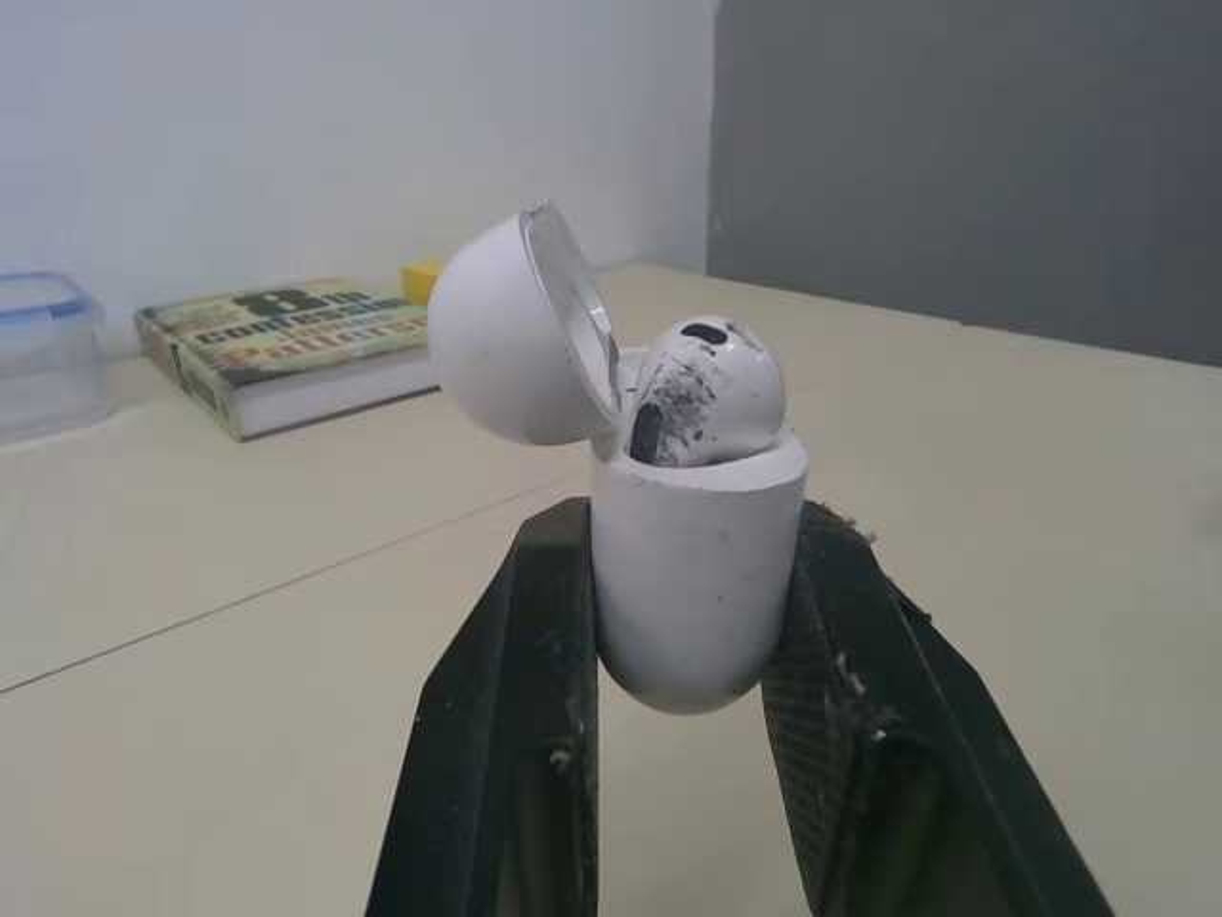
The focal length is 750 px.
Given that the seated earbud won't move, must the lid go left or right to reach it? right
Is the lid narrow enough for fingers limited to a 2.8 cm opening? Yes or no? yes
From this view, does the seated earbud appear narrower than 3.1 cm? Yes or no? yes
